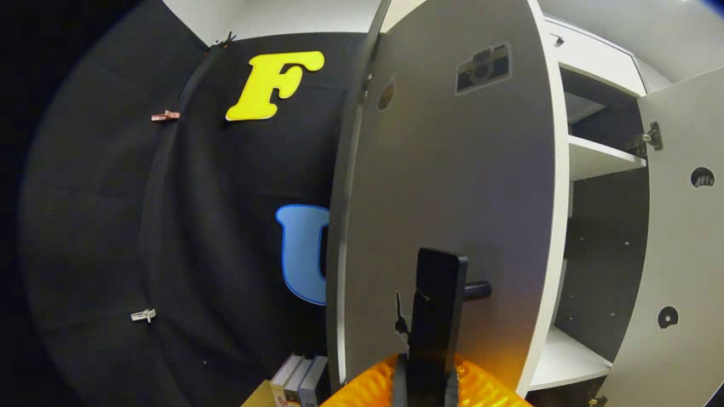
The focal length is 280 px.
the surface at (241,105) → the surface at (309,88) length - 18.9 centimetres
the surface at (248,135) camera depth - 60.1 centimetres
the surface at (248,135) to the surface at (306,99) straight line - 16.5 centimetres
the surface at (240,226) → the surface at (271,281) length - 15.5 centimetres
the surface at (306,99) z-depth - 59.2 centimetres
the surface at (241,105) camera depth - 62.1 centimetres
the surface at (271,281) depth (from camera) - 55.5 centimetres
